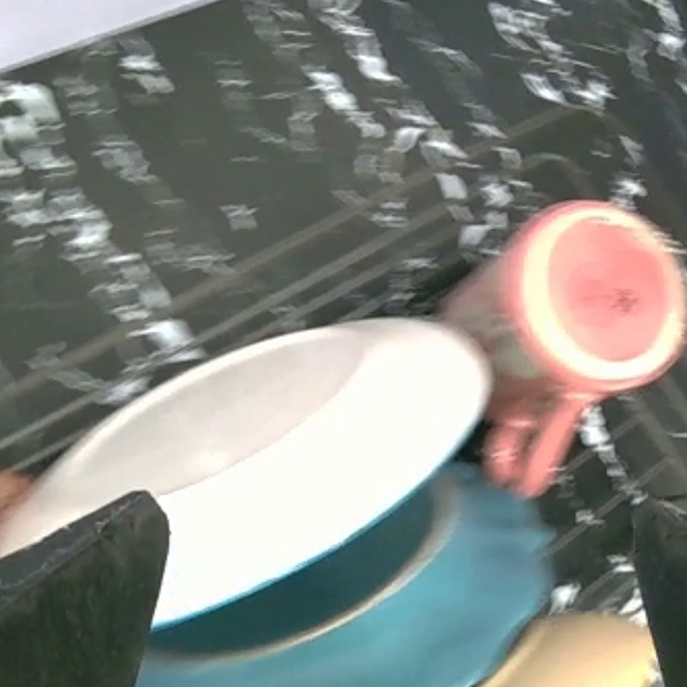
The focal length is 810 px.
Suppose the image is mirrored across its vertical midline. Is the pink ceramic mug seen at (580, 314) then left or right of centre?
left

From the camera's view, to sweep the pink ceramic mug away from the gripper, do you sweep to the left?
no

